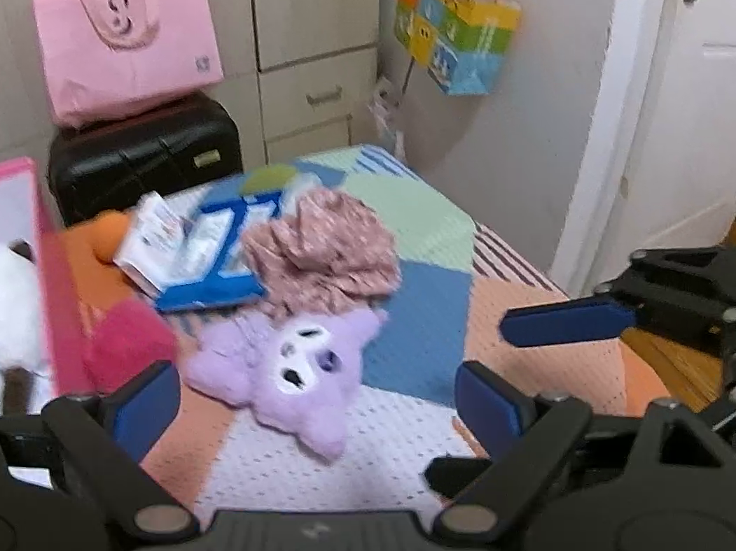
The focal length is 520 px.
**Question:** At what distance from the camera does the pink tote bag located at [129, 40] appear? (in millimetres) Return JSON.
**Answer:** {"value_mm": 847}

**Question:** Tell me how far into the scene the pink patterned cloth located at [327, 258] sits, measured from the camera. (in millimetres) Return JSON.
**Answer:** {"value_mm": 335}

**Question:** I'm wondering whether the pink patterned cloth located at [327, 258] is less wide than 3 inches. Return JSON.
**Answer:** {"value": false}

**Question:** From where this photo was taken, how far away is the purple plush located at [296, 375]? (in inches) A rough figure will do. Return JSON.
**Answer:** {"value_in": 11}

